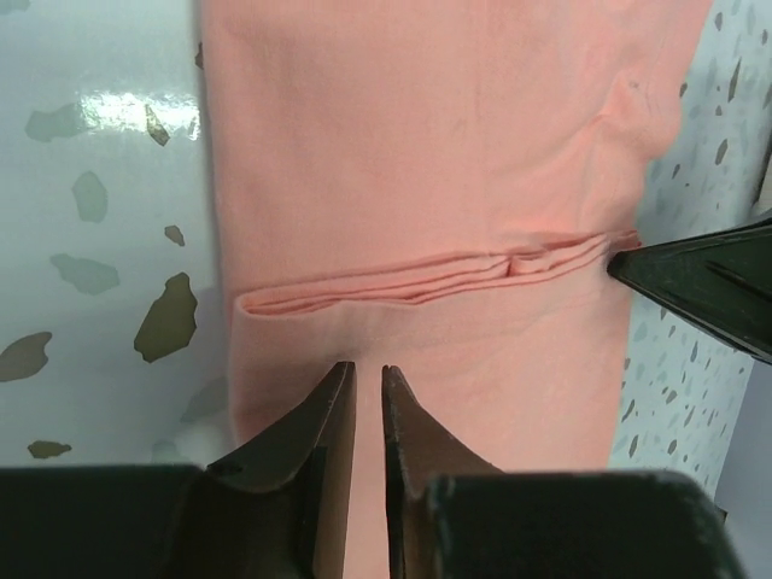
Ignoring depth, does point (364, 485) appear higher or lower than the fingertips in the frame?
lower
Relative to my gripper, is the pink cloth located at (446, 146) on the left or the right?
right
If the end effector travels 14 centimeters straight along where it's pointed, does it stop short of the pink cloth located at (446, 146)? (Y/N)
N
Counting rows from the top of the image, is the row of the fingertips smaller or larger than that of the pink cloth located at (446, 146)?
larger
